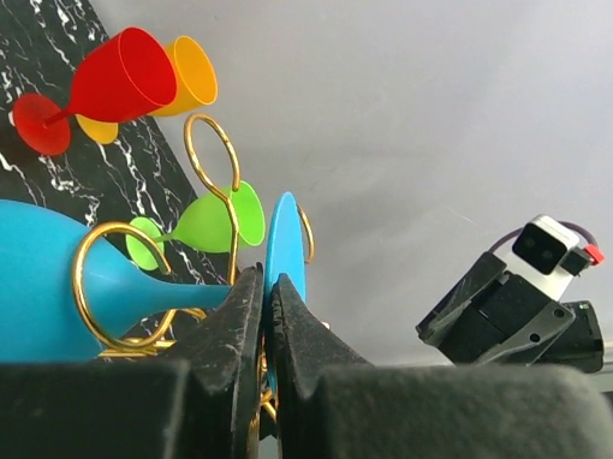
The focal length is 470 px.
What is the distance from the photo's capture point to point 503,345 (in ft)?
1.293

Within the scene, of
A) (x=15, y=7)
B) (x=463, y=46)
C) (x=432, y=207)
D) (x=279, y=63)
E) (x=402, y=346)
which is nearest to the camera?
(x=15, y=7)

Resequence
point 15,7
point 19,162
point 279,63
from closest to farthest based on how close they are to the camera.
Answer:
point 19,162 < point 15,7 < point 279,63

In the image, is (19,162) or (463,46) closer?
(19,162)

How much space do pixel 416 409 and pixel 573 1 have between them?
2.232 ft

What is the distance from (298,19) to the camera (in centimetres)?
64.5

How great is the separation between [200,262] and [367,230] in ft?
0.926

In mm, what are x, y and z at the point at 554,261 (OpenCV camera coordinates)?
(223, 29, 438)

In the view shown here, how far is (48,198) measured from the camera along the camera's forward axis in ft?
1.647

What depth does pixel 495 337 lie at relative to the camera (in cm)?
43.2

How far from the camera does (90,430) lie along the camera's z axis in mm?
30

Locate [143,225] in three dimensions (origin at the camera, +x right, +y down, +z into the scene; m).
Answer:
(-0.226, -0.006, 0.637)

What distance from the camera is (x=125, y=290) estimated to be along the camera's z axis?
0.155 m

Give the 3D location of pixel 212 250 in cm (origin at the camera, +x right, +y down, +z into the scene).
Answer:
(-12.0, 2.7, 59.0)

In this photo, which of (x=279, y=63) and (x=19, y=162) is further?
(x=279, y=63)

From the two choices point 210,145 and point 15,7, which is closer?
point 15,7

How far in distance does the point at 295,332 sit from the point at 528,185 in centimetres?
70.0

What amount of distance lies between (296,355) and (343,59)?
0.637 m

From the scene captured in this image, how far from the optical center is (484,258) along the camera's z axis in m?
0.446

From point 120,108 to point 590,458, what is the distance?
487 millimetres

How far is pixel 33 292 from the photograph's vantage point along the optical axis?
0.453 ft

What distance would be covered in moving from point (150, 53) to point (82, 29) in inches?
8.42

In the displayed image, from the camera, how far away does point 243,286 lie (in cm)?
12.4
